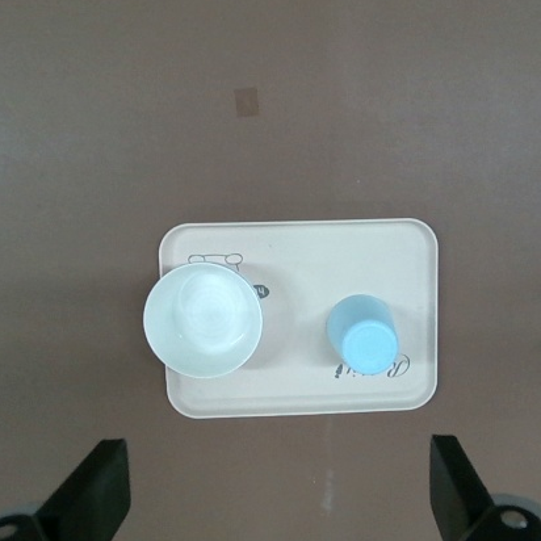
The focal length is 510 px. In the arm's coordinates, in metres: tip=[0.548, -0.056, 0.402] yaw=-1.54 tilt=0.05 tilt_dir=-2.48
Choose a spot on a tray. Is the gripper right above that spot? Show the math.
Tray: pixel (302, 267)
Spot straight below the gripper: (294, 263)
Gap right in the picture ≈ 0.009 m
Gap up in the picture ≈ -0.004 m
Picture right, in the arm's axes = (cos(yaw), sin(yaw)) = (cos(-1.54), sin(-1.54)) = (0.031, -1.000)
Picture up, in the arm's axes = (-sin(yaw), cos(yaw)) = (1.000, 0.031)
Move = gap right × picture right + gap up × picture up = 0.009 × (0.031, -1.000) + (-0.004) × (1.000, 0.031) = (-0.004, -0.009) m
Goal = tip + move = (0.548, -0.056) + (-0.004, -0.009) = (0.544, -0.065) m
Length of the move = √((-0.004)² + (-0.009)²) = 0.010 m
Lined up (within 0.02 m)? 0.010 < 0.02, so yes
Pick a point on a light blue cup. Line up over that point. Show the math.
Light blue cup: pixel (360, 326)
Spot straight below the gripper: (294, 263)
Gap right in the picture ≈ 0.063 m
Gap up in the picture ≈ -0.049 m
Picture right, in the arm's axes = (cos(yaw), sin(yaw)) = (cos(-1.54), sin(-1.54)) = (0.031, -1.000)
Picture up, in the arm's axes = (-sin(yaw), cos(yaw)) = (1.000, 0.031)
Move = gap right × picture right + gap up × picture up = 0.063 × (0.031, -1.000) + (-0.049) × (1.000, 0.031) = (-0.047, -0.065) m
Goal = tip + move = (0.548, -0.056) + (-0.047, -0.065) = (0.501, -0.121) m
Length of the move = √((-0.047)² + (-0.065)²) = 0.080 m
Lined up before moving (within 0.02 m)? 0.080 ≥ 0.02, so no
